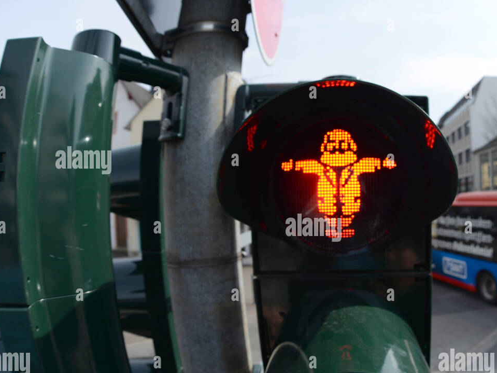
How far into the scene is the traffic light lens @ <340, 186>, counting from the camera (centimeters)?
The depth is 76.7 cm.

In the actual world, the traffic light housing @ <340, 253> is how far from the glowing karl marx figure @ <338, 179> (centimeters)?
Just about 11.8 cm.

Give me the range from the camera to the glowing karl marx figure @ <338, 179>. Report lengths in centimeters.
Its depth is about 76.8 cm.

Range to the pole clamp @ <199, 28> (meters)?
Estimated at 0.861 m.

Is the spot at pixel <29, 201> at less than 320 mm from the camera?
no

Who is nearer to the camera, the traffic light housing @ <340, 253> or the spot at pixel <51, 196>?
The spot at pixel <51, 196> is closer to the camera.

